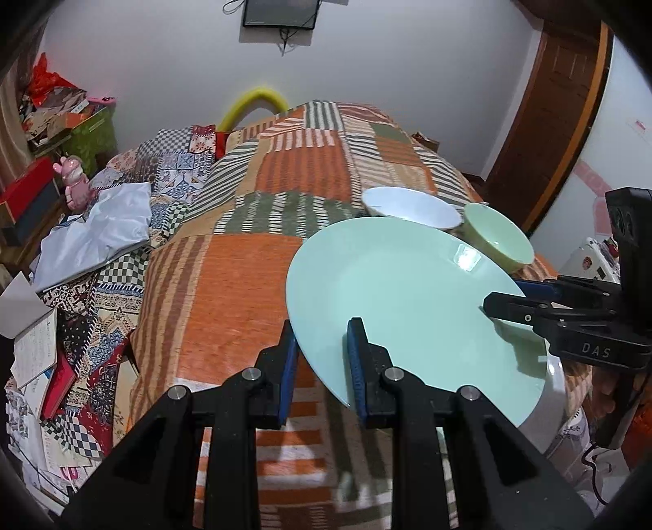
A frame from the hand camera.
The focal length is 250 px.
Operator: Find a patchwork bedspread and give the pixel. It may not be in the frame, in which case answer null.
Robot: <228, 294>
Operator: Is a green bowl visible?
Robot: Yes
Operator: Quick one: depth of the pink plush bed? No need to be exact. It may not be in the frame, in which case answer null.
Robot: null
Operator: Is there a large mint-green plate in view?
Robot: Yes
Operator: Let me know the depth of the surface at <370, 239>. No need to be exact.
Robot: About 7 inches
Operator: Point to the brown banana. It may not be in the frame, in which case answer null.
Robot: null
